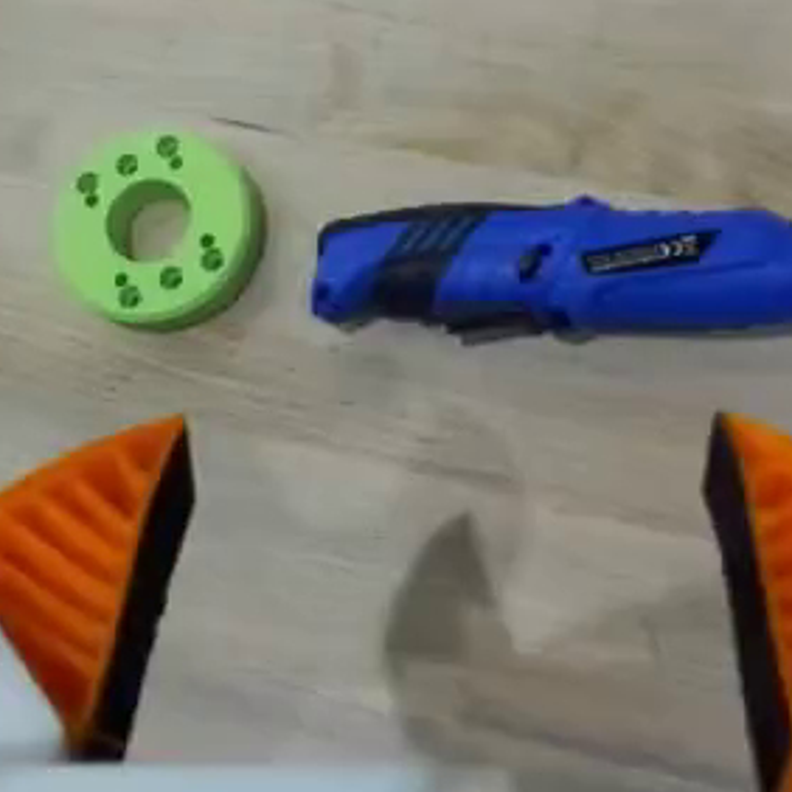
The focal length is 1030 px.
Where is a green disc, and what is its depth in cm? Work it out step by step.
Pixel: (161, 293)
Edge pixels: (88, 161), (229, 302)
Apparent size = √((229 - 88)² + (302 - 161)²) = 199 px
Real size ≈ 9.0 cm
Distance = focal length · real size / apparent size = 1030 · 9.0 / 199 = 46.6 cm
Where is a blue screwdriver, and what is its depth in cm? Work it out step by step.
Pixel: (585, 265)
Edge pixels: (604, 205), (607, 332)
Apparent size = √((607 - 604)² + (332 - 205)²) = 127 px
Real size ≈ 4.9 cm
Distance = focal length · real size / apparent size = 1030 · 4.9 / 127 = 39.7 cm
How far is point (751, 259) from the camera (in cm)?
37.9
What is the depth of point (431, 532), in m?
0.41
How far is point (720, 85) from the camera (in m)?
0.44
